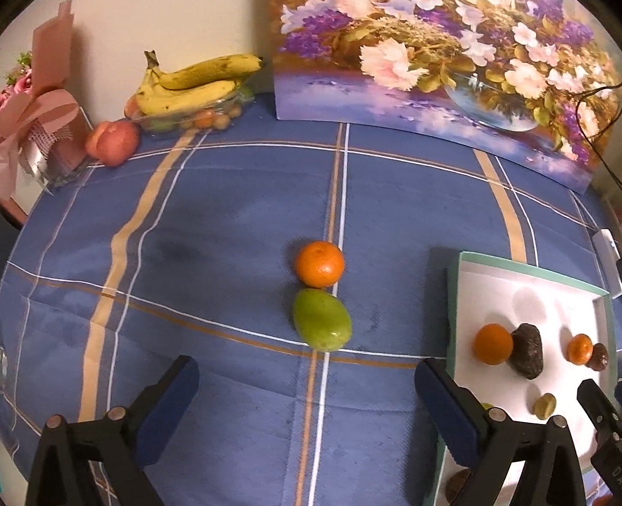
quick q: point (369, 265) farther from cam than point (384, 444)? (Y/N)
Y
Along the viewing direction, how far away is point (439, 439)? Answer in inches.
5.6
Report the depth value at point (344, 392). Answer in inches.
6.9
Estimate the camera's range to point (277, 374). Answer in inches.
7.1
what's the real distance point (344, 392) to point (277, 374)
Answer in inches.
2.1
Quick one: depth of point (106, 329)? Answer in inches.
7.7
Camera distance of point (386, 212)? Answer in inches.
9.8
